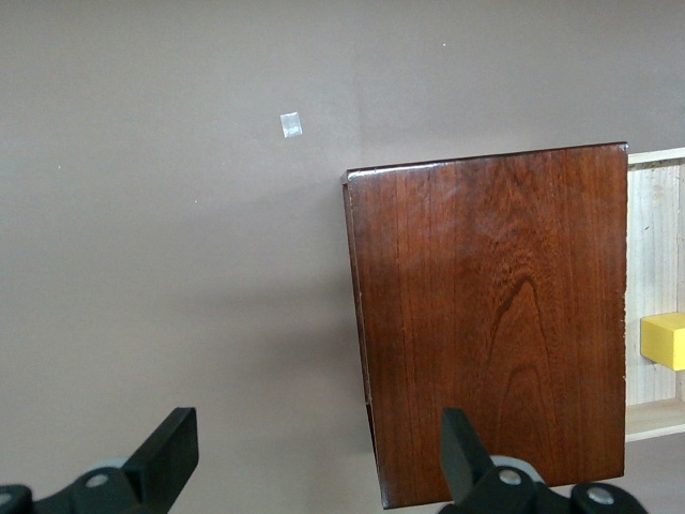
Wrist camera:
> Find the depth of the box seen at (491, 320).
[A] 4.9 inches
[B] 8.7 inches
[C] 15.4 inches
C
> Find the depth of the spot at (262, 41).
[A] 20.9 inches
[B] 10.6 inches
A
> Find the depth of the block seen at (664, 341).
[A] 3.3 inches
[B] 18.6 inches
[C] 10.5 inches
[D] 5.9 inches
B
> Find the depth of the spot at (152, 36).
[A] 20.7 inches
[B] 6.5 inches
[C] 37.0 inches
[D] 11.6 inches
A
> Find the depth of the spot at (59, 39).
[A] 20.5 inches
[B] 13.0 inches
A
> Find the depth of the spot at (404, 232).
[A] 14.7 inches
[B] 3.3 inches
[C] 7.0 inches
A
